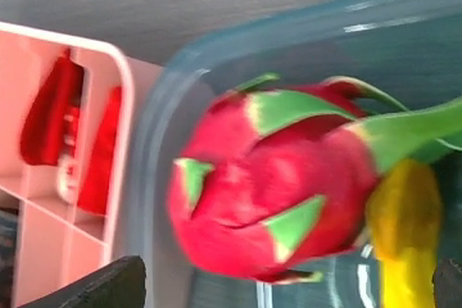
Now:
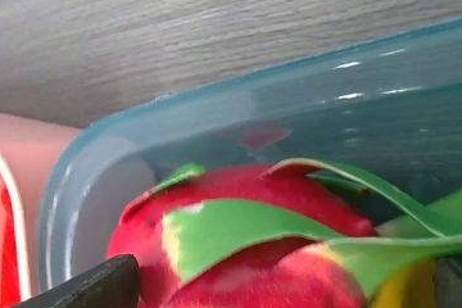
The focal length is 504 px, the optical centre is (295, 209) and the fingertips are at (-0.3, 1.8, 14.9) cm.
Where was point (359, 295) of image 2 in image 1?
[376, 171]
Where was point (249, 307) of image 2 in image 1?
[299, 162]
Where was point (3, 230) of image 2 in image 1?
[99, 127]
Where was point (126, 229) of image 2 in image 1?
[211, 117]
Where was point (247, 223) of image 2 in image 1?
[306, 104]
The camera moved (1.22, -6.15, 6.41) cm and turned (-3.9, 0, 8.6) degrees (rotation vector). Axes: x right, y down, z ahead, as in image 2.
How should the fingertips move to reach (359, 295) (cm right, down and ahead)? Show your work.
Match in image 1: (376, 171)
Lens distortion: small
Without the rotation = (376, 171) rotated by (3.9, 0, -8.6) degrees = (367, 125)
Shift in y = 125 − 295 = -170 px
Pixels from centre = 125 − 209 = -84 px
Depth = (focal length × move down − pixels from centre × move ahead) / shift = (504 × (-6.15) − (-84) × 6.41) / (-170) = (-3099.6 − (-538.44)) / (-170) = -2561.16 / (-170) = 15.1 cm
Right of the camera = (x − centre x) × depth / focal length = (359 − 295) × 15.1 / 504 = 1.9 cm
Down from the camera = (y − centre y) × depth / focal length = (295 − 209) × 15.1 / 504 = 2.6 cm
Offset = (right, down, depth) − fingertips = (1.9, 2.6, 15.1) − (-0.3, 1.8, 14.9) = (2.2, 0.8, 0.2) cm
Between the fingers? maybe
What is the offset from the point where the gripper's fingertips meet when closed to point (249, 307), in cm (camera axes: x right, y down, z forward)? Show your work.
Match in image 1: (299, 162)
Lens distortion: small
Without the rotation = (299, 162) rotated by (3.9, 0, -8.6) degrees = (289, 127)
Shift in y = 127 − 307 = -180 px
Pixels from centre = 127 − 209 = -82 px
Depth = (focal length × move down − pixels from centre × move ahead) / shift = (504 × (-6.15) − (-82) × 6.41) / (-180) = (-3099.6 − (-525.62)) / (-180) = -2573.98 / (-180) = 14.3 cm
Right of the camera = (x − centre x) × depth / focal length = (249 − 295) × 14.3 / 504 = -1.3 cm
Down from the camera = (y − centre y) × depth / focal length = (307 − 209) × 14.3 / 504 = 2.8 cm
Offset = (right, down, depth) − fingertips = (-1.3, 2.8, 14.3) − (-0.3, 1.8, 14.9) = (-1.0, 1.0, -0.6) cm
Between the fingers? yes
